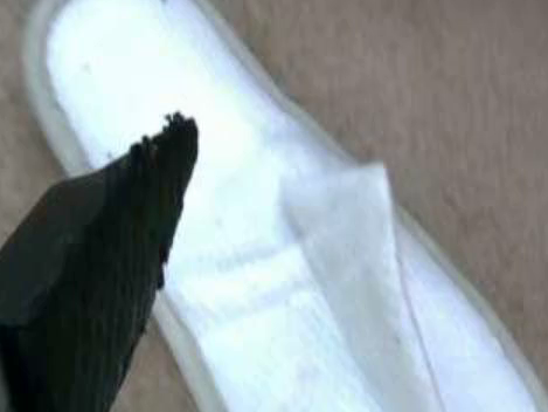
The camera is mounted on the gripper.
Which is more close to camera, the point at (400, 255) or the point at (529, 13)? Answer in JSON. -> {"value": "point at (400, 255)"}
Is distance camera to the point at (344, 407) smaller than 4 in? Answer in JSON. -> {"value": false}
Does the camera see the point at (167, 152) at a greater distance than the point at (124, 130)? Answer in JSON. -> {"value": false}
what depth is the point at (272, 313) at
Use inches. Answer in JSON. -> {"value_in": 8.6}
